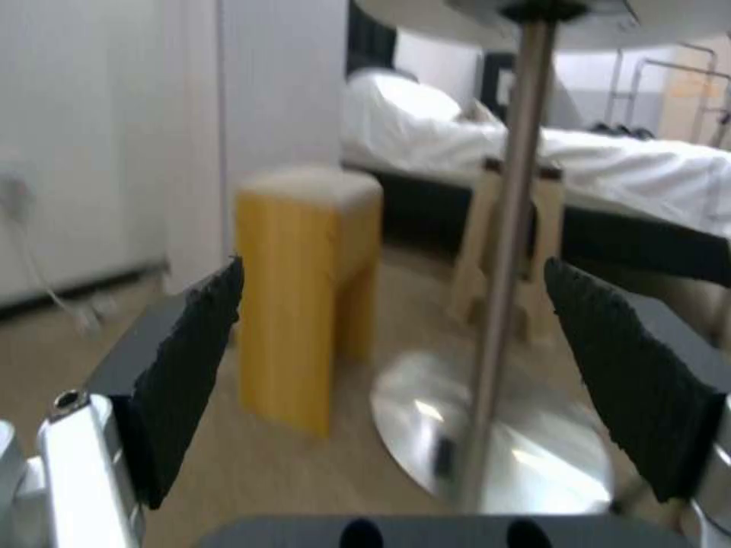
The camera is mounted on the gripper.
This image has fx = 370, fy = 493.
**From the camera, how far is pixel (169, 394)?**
Around 81 mm

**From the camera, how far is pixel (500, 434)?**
Around 899 mm

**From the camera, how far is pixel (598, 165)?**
Around 1584 mm

